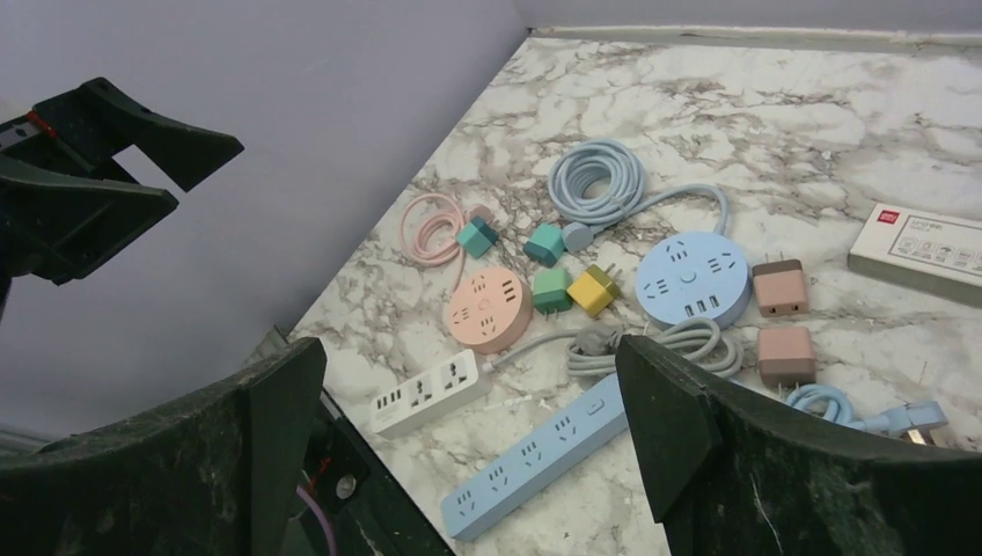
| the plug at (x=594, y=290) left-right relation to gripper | Right. |
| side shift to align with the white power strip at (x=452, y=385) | Left: 40 millimeters. |
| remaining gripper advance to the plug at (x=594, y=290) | 263 millimeters. |
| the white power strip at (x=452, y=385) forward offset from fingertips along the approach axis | 199 millimeters. |
